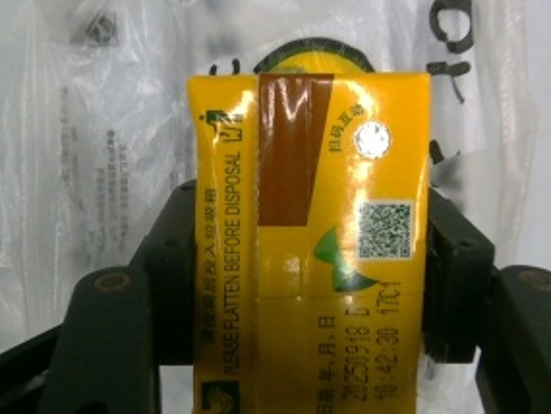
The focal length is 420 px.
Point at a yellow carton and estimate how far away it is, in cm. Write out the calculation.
Position in the image: (310, 192)
Opposite edges: (198, 251), (424, 251)
Size in pixels = 424 − 198 = 226 px
Real size ≈ 3.8 cm
Depth = focal length × real size ÷ size in pixels = 420 × 3.8 ÷ 226 = 7.1 cm
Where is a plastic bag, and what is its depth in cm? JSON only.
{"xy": [35, 60], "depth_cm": 18.7}
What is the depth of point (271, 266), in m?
0.069
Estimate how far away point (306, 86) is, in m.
0.065
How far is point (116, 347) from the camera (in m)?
0.054
